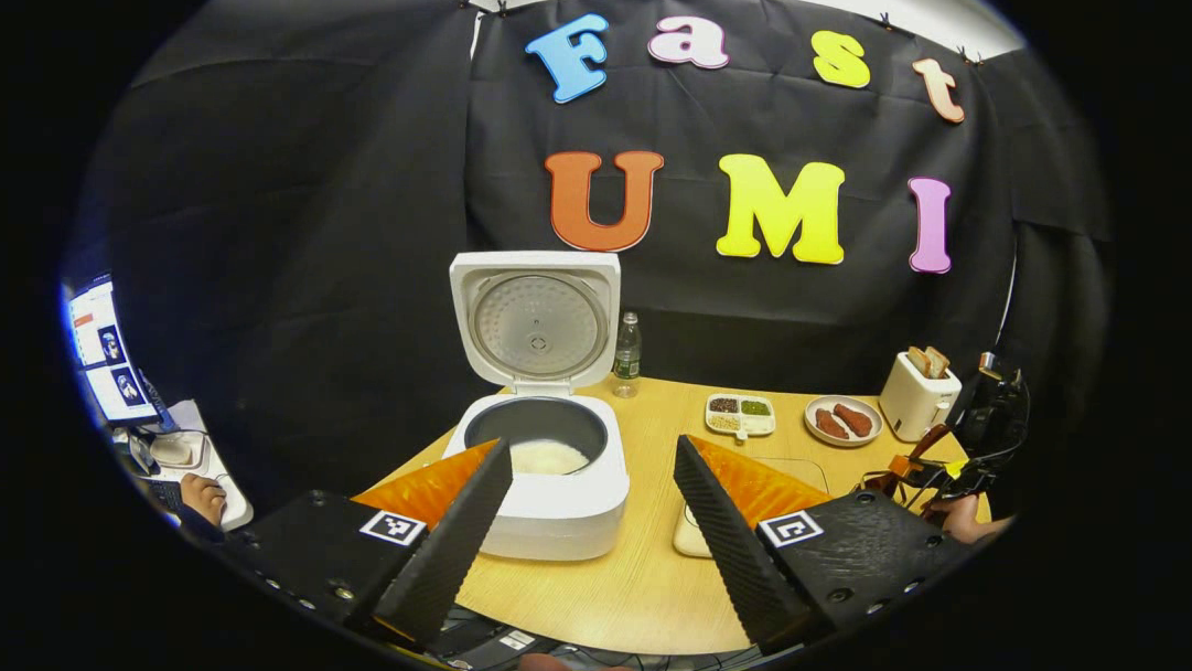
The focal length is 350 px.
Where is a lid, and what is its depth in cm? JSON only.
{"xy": [536, 298], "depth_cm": 44.6}
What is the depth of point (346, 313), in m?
0.662
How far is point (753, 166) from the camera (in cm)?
72.9
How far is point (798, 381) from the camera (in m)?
0.797
